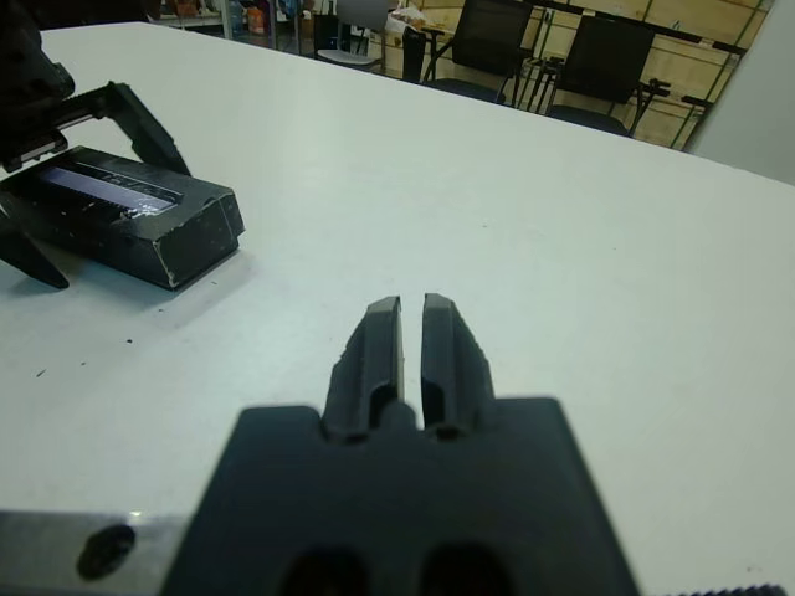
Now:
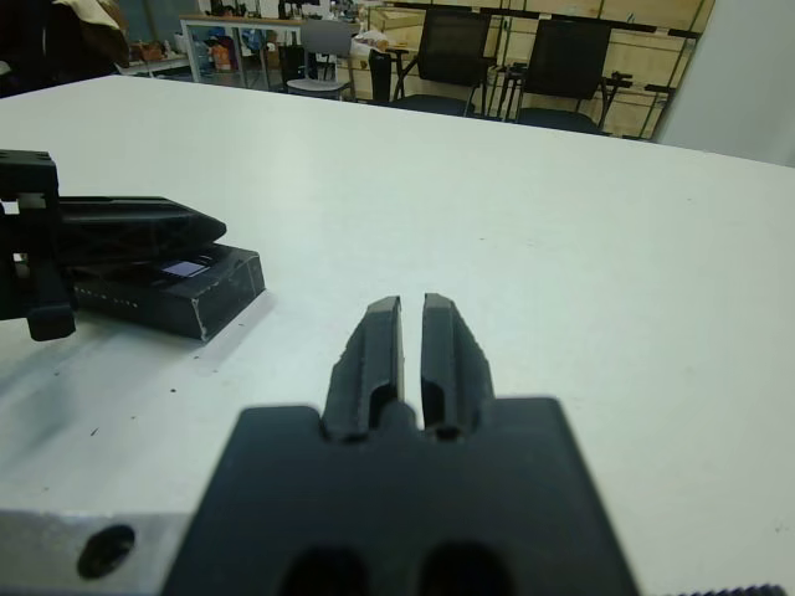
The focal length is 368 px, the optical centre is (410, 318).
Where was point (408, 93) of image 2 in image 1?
[438, 76]
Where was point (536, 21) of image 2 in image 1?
[578, 17]
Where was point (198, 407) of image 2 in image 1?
[153, 363]
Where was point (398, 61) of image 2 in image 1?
[432, 42]
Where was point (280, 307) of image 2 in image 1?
[259, 270]
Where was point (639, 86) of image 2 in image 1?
[676, 96]
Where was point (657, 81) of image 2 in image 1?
[695, 93]
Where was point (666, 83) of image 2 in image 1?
[704, 97]
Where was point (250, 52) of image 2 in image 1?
[285, 18]
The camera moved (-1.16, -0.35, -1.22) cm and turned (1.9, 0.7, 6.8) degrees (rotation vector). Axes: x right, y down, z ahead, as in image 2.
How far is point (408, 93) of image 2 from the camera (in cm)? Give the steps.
Match in image 1: (438, 76)
Lens distortion: small
Corrected for the turn = (438, 76) rotated by (-1.9, -0.7, -6.8) degrees = (405, 92)
Disparity in x = 405 - 408 = -3 px, too small to triangulate
Depth: about 271.4 cm
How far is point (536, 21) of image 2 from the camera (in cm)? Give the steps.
Match in image 1: (578, 17)
Lens distortion: small
Corrected for the turn = (578, 17) rotated by (-1.9, -0.7, -6.8) degrees = (533, 21)
Disparity in x = 533 - 536 = -3 px, too small to triangulate
Depth: about 241.2 cm
